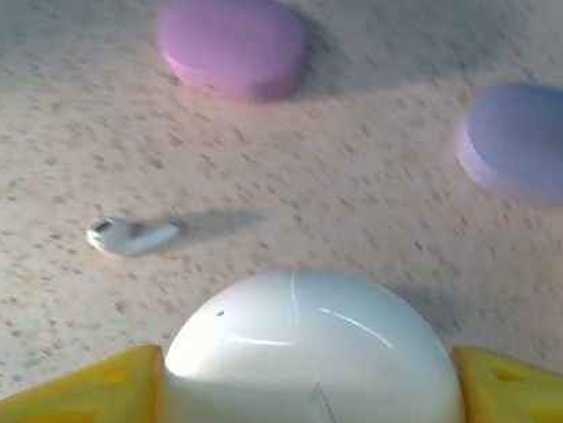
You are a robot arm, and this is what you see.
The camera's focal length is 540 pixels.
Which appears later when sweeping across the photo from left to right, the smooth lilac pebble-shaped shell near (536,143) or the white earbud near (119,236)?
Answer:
the smooth lilac pebble-shaped shell
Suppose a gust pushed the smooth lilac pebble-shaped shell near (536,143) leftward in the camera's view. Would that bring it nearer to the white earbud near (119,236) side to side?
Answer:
yes
